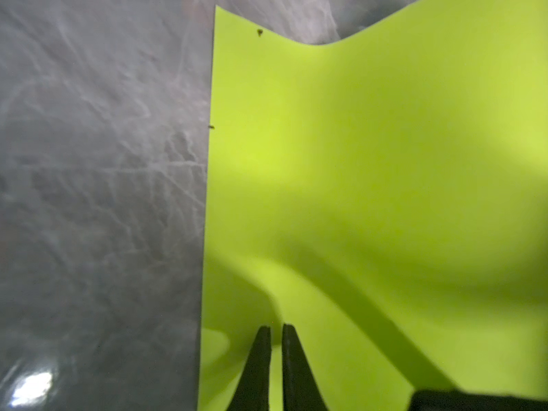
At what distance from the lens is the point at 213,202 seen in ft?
0.272

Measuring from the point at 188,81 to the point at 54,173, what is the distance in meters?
0.047

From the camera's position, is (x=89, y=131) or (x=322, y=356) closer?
(x=89, y=131)

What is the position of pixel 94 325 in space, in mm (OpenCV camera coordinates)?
(-52, 32, 67)

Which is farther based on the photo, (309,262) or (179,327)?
(309,262)

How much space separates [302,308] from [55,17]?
119 millimetres

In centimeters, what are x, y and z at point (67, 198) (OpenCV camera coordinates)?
(-5.7, -0.2, 6.5)

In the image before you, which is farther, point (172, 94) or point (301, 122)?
point (301, 122)

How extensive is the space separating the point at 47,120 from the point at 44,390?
2.69 inches

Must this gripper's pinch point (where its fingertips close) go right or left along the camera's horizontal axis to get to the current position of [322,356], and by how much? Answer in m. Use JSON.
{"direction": "right", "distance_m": 0.018}

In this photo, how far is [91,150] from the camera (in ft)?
0.222

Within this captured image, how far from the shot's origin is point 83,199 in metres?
0.067

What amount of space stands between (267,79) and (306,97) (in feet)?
0.058

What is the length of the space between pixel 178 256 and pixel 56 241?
0.031 metres

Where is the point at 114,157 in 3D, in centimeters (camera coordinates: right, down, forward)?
(-4.7, -1.3, 7.0)

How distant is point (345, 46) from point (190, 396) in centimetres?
14.0

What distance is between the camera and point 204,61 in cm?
8.2

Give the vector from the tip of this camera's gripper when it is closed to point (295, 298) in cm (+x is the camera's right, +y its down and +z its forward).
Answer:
(0.6, -1.4, 0.2)

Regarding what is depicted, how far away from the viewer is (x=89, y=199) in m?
0.067

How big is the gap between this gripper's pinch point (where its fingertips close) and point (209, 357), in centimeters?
2.9

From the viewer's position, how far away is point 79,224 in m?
0.066

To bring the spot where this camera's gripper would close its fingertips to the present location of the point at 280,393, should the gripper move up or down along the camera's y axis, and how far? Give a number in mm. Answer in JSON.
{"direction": "down", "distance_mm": 19}

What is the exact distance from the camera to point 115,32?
7.0cm

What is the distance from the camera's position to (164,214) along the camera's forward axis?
0.075m

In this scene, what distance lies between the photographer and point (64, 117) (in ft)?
0.214
